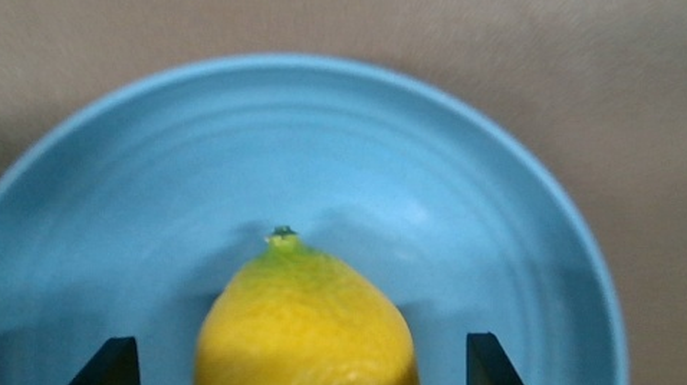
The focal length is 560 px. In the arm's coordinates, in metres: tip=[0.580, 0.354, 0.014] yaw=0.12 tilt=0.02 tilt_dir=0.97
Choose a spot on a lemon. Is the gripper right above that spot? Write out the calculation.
Lemon: at (311, 369)
Going straight down, the gripper lands at: (304, 342)
Error right in the image ≈ 0.003 m
Error up in the image ≈ 0.011 m (measured in the arm's xy plane; from this camera angle, the point appears below the landing spot)
Image right, in the arm's axes = (cos(yaw), sin(yaw)) = (cos(0.12), sin(0.12)) = (0.993, 0.120)
Image up, in the arm's axes = (-sin(yaw), cos(yaw)) = (-0.120, 0.993)
Move = error right × image right + error up × image up = 0.003 × (0.993, 0.120) + 0.011 × (-0.120, 0.993) = (0.002, 0.011) m
Target = tip + move = (0.580, 0.354) + (0.002, 0.011) = (0.582, 0.365) m
Distance to move = √(0.002² + 0.011²) = 0.011 m
Lined up (within 0.02 m)? 0.011 < 0.02, so yes
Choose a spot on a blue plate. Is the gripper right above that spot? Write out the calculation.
Blue plate: at (268, 154)
Going straight down, the gripper lands at: (304, 342)
Error right in the image ≈ -0.010 m
Error up in the image ≈ 0.056 m
Image right, in the arm's axes = (cos(yaw), sin(yaw)) = (cos(0.12), sin(0.12)) = (0.993, 0.120)
Image up, in the arm's axes = (-sin(yaw), cos(yaw)) = (-0.120, 0.993)
Move = error right × image right + error up × image up = -0.010 × (0.993, 0.120) + 0.056 × (-0.120, 0.993) = (-0.017, 0.054) m
Target = tip + move = (0.580, 0.354) + (-0.017, 0.054) = (0.563, 0.408) m
Distance to move = √((-0.017)² + 0.054²) = 0.057 m
Lined up (within 0.02 m)? 0.057 ≥ 0.02, so no
